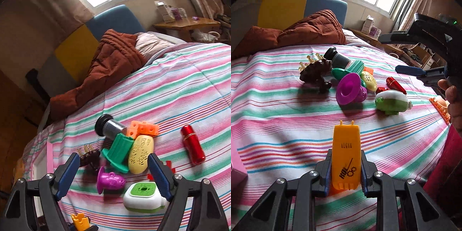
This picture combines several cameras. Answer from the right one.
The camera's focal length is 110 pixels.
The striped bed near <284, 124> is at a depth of 0.127 m.
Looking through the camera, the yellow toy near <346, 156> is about 0.091 m away.
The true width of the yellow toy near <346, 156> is 0.025 m.
